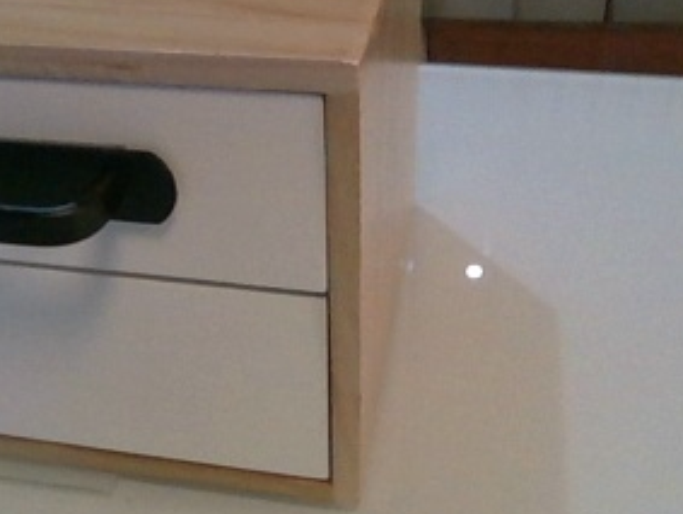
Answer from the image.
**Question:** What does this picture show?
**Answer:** A wooden cabinet with white front panels and a black handle stands on a glossy white surface.

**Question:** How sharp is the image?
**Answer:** The image is somewhat soft and grainy, with little fine detail.

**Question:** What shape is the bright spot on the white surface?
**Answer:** Small and roundish

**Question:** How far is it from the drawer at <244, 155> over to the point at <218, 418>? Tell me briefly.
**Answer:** Just about 130 mm.

